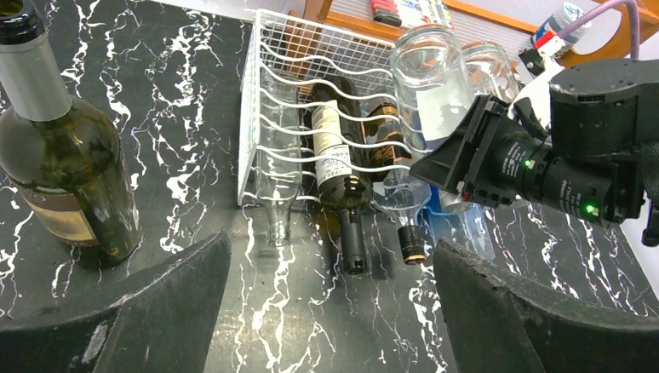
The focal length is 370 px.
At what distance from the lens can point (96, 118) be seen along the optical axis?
0.263 m

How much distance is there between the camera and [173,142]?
0.495m

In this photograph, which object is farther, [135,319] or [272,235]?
[272,235]

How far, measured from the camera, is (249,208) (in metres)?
0.486

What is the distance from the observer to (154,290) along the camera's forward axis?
0.291ft

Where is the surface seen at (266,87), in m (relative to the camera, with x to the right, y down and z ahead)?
(-0.086, -0.136, 0.511)

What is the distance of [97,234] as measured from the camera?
32.2 cm

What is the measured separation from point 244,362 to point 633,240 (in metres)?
0.798

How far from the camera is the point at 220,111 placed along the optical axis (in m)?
0.547

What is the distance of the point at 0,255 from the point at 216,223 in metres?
0.212

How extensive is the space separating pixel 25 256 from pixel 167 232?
13.5 cm

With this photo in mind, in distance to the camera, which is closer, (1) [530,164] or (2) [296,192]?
(1) [530,164]

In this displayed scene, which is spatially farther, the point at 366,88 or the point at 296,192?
the point at 366,88

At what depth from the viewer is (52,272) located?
37.5 cm

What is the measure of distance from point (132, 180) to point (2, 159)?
218 millimetres

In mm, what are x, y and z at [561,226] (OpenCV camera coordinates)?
(436, 76, 678)

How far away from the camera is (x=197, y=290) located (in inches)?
4.52
